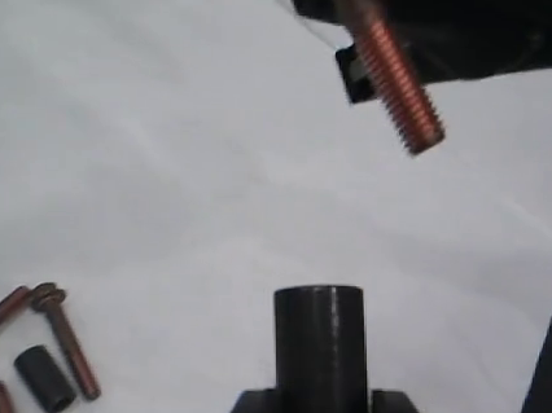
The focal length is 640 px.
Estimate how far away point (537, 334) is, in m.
0.61
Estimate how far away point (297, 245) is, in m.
0.53
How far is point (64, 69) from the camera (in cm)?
53.9
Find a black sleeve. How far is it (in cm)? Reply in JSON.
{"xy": [319, 355], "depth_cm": 11.9}
